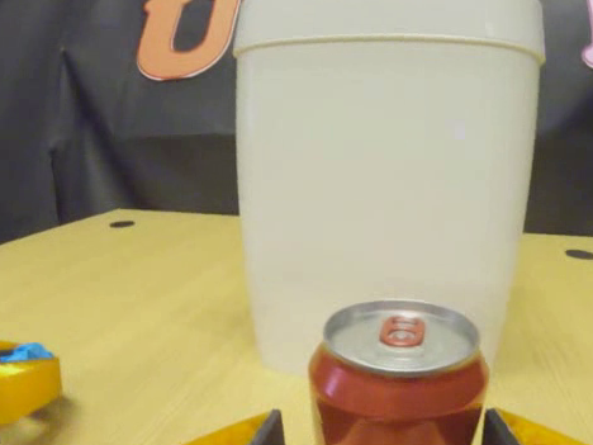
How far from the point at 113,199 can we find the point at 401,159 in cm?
94.8

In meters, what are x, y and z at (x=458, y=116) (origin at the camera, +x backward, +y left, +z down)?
(-0.204, -0.087, -0.069)

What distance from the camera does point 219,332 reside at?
1.178ft

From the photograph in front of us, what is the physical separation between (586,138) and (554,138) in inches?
2.55

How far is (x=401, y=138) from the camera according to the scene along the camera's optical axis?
0.22 meters

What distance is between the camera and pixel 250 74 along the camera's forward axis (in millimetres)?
240

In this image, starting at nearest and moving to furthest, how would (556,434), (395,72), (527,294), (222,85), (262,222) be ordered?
(556,434), (395,72), (262,222), (527,294), (222,85)

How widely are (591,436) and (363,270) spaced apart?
0.20m

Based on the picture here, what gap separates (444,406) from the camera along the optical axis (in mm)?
108

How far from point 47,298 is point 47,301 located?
1.1cm

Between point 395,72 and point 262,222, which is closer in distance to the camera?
point 395,72

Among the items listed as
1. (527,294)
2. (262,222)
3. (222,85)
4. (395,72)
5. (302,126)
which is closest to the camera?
(395,72)

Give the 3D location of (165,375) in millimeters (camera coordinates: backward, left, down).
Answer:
(-285, 109, 131)

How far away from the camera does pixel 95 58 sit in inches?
36.51

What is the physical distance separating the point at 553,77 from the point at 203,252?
700 millimetres

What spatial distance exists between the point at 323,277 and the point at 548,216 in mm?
609

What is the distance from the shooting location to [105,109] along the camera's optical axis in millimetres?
939

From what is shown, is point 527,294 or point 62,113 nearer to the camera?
point 527,294

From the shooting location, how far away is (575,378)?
233 mm

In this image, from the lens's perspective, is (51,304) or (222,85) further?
(222,85)

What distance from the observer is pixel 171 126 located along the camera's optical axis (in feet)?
2.89

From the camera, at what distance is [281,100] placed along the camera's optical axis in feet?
0.77

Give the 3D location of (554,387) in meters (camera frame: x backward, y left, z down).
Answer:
(-0.229, -0.184, 0.139)
